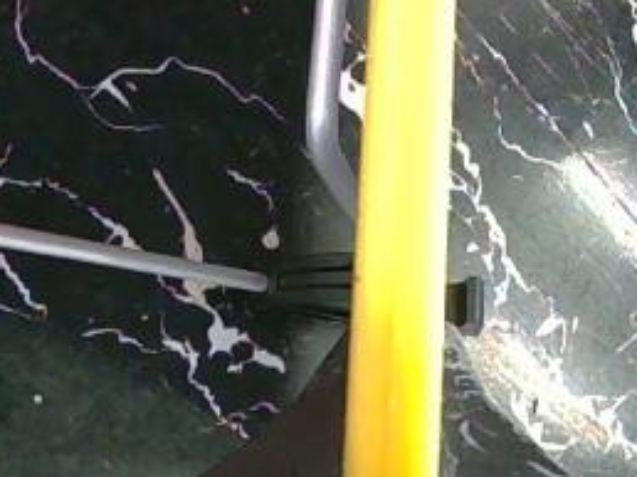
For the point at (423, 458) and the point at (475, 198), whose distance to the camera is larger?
point at (475, 198)
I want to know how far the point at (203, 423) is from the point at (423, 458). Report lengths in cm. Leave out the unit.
18.9
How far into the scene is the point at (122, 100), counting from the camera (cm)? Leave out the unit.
24.4
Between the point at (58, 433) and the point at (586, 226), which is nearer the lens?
point at (58, 433)
